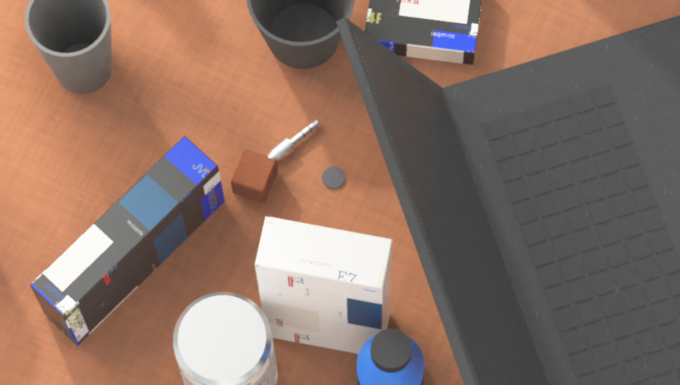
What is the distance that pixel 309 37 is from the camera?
5.919ft

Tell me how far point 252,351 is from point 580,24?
426 millimetres

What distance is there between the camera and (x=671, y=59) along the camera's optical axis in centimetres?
178.4

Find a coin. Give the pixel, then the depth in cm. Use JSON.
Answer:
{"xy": [333, 177], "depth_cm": 176.3}

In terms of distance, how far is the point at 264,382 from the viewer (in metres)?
1.642

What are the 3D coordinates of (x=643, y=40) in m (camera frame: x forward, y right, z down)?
(1.791, 0.252, -0.126)

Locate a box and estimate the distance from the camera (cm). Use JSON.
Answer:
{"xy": [323, 284], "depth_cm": 155.7}

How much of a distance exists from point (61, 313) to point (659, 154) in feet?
1.647

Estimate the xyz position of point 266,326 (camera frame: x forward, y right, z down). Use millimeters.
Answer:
(1610, -55, 100)

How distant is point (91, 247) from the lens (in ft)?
5.444

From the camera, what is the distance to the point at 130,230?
166.3 centimetres

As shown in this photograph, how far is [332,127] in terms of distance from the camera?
1781mm

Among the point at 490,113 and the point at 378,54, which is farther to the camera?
the point at 490,113

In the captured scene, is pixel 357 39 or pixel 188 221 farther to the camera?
pixel 188 221

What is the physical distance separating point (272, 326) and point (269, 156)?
0.501 feet

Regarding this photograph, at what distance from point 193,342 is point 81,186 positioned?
224mm

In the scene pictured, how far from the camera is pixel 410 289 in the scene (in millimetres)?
1732

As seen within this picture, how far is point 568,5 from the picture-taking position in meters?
1.816

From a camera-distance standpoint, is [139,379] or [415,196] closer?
[415,196]
